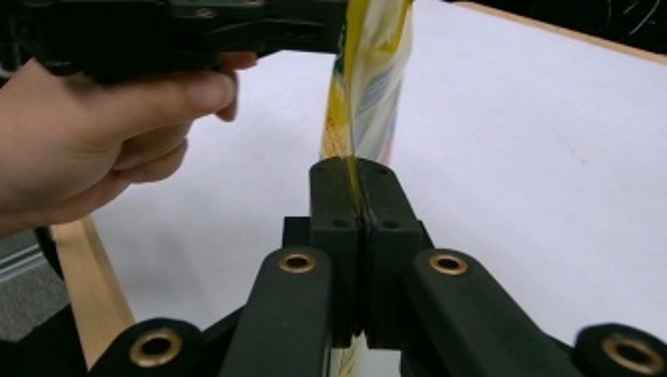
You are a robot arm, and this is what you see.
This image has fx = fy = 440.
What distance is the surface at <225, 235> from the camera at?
29.9 centimetres
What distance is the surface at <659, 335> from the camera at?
22.7 centimetres
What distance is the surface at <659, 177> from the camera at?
31.1 centimetres
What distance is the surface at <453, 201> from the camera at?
30.7 centimetres
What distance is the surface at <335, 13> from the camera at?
17.6 centimetres
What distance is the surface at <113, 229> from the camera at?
31.2 centimetres
